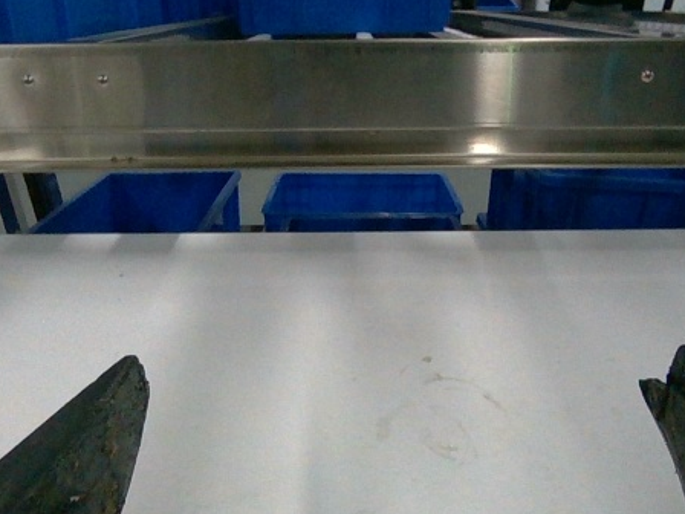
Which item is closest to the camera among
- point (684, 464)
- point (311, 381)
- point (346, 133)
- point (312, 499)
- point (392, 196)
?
point (684, 464)

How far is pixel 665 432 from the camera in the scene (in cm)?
10.0

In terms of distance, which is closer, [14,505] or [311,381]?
[14,505]

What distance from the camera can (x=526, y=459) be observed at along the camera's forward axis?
34.8 centimetres

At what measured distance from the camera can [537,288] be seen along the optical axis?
49.1 centimetres

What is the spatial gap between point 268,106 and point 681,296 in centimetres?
35.2

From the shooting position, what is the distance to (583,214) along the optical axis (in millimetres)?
839

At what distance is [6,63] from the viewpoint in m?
0.452

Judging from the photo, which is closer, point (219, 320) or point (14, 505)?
point (14, 505)

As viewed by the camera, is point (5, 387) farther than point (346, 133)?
No

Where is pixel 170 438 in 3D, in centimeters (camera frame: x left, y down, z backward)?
(10.0, 10.5, -36.5)

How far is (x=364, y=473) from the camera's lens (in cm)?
34.2

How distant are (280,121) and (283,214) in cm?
78.5

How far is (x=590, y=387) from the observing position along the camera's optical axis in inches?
15.57

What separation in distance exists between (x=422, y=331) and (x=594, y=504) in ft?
0.531

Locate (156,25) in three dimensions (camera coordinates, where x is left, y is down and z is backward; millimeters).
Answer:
(251, -315, -833)

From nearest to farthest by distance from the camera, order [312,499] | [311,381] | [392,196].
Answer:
1. [312,499]
2. [311,381]
3. [392,196]

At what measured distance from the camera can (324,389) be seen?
0.398 meters

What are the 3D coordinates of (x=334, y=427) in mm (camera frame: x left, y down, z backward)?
(5, 101, -370)

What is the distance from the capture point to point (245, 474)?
13.45 inches

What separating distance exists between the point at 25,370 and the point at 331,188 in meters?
1.152

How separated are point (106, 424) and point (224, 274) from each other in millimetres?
433

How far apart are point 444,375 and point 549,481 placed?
3.74 inches
